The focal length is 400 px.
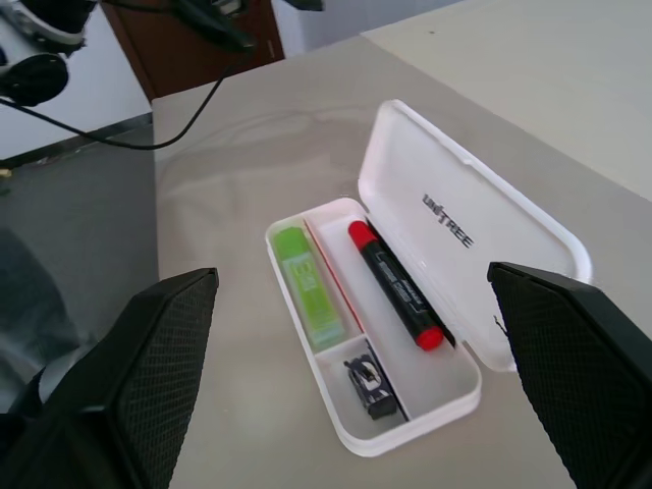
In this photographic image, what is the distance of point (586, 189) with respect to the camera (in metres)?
0.306

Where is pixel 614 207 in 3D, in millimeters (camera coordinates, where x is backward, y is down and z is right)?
(-286, -27, 212)

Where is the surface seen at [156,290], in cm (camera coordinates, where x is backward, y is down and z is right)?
(-7.7, 0.9, -3.1)

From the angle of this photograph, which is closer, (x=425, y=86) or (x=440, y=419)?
(x=440, y=419)

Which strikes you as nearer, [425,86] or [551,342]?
[551,342]

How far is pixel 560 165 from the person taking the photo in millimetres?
335

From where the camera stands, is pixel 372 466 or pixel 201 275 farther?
pixel 372 466

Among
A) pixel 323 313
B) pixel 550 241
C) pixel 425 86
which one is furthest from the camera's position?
pixel 425 86

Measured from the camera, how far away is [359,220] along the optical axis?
32.1 centimetres

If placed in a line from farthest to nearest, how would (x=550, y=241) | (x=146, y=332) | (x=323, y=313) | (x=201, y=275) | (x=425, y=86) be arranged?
1. (x=425, y=86)
2. (x=323, y=313)
3. (x=550, y=241)
4. (x=201, y=275)
5. (x=146, y=332)

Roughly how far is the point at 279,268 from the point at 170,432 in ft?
0.777

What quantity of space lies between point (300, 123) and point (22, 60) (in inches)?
10.90

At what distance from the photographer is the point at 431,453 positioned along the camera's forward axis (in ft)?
0.645

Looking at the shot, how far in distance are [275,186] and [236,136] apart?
0.140m

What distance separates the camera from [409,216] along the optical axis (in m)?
0.291

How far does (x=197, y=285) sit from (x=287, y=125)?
44.1cm

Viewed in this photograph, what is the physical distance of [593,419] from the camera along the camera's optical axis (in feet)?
0.211

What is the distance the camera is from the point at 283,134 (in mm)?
483

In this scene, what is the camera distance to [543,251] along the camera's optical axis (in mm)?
180

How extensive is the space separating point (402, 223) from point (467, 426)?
0.478 feet

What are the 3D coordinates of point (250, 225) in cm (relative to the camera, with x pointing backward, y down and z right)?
(-37.1, -1.7, -6.5)

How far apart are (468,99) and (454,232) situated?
0.914 feet

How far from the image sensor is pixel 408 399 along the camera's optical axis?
218 mm
